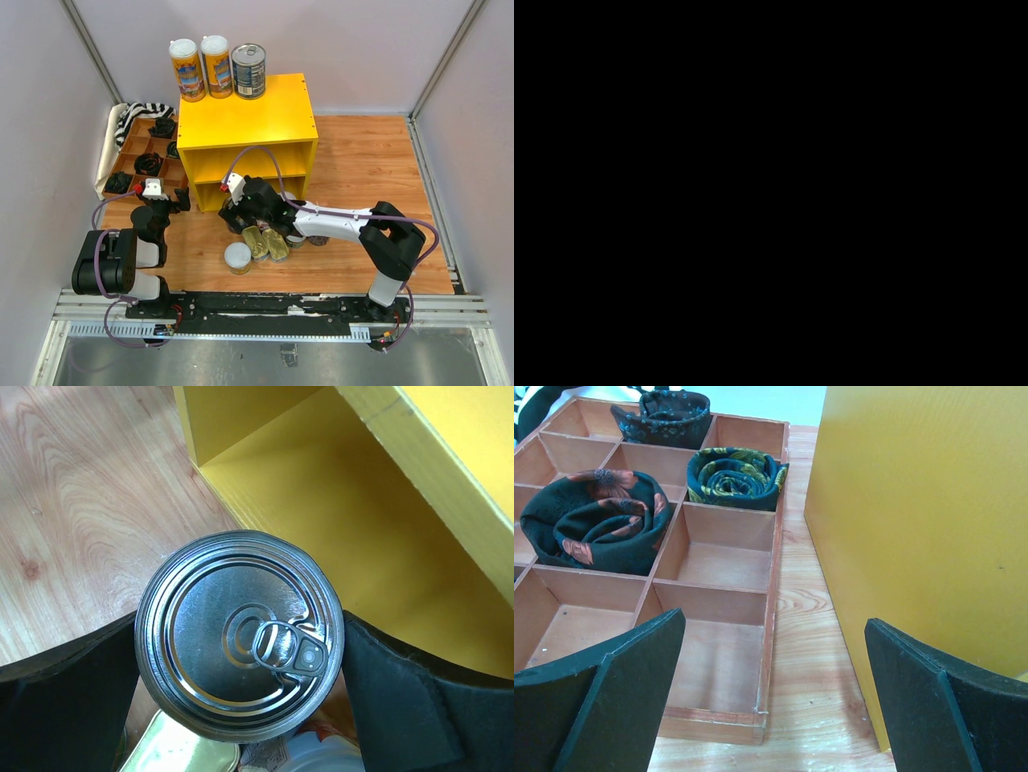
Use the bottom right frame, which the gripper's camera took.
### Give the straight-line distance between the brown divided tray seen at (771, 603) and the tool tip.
7 centimetres

